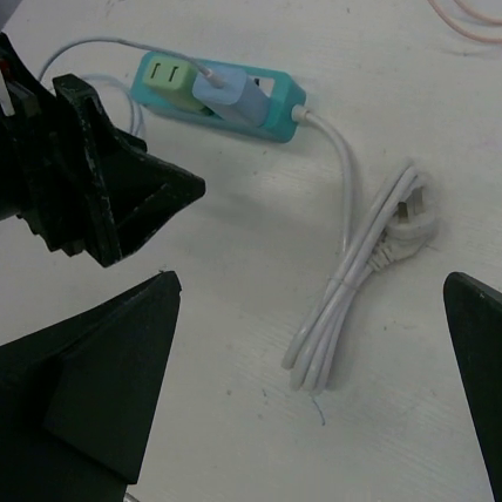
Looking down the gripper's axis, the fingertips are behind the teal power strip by 23 centimeters.
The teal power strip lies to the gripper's left.
